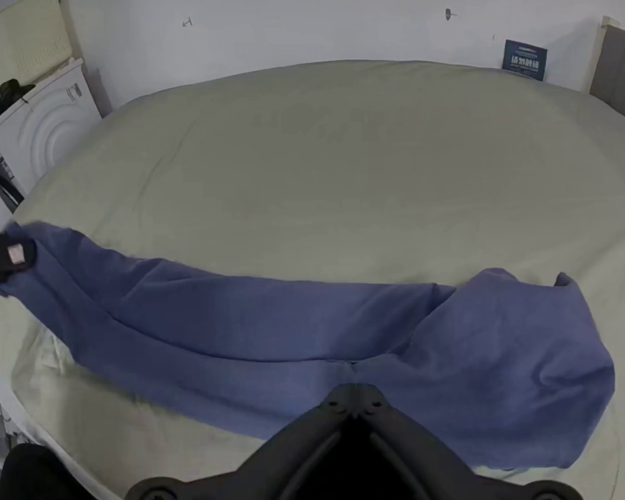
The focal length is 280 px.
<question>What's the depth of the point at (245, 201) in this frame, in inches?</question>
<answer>Estimated at 14.1 inches.</answer>
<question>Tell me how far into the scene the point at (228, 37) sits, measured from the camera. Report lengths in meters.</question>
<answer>The camera is 0.887 meters from the point at (228, 37).</answer>
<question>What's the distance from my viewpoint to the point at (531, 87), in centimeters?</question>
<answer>Depth: 56.0 centimeters.</answer>
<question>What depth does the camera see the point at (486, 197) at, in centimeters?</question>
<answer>Around 29.4 centimeters.</answer>
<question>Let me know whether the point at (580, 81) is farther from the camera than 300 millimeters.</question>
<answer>yes</answer>
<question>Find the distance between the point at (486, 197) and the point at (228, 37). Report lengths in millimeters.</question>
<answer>Around 1114 millimeters.</answer>
